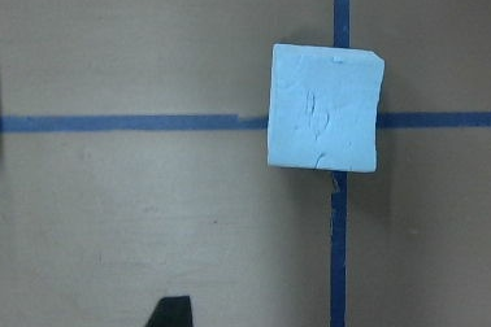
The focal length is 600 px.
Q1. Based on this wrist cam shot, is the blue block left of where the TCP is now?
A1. Yes

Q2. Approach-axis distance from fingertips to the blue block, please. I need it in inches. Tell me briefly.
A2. Around 6.4 inches to go.

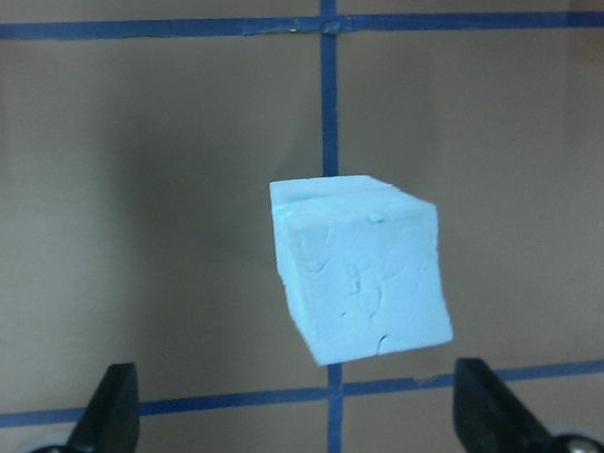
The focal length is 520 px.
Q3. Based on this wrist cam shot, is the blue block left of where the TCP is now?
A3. No

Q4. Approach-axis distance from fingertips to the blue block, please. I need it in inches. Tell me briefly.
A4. Around 2.0 inches to go.

